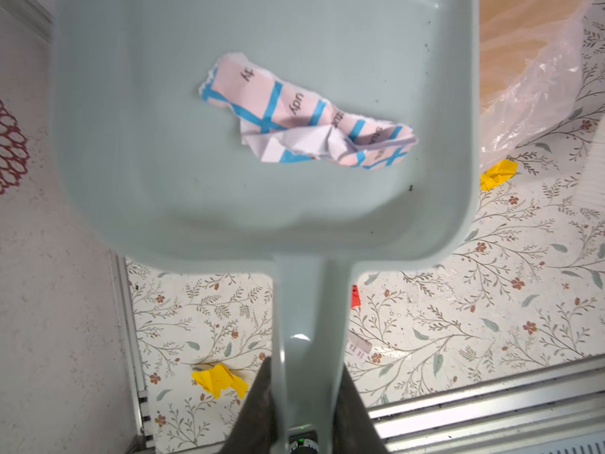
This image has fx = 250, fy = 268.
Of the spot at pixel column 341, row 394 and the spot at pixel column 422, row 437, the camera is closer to the spot at pixel column 341, row 394.
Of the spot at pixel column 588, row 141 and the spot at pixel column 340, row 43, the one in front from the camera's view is the spot at pixel column 340, row 43.
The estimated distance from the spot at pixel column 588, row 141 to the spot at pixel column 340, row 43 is 21.4 in.
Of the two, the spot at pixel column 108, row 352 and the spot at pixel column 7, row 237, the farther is the spot at pixel column 108, row 352.
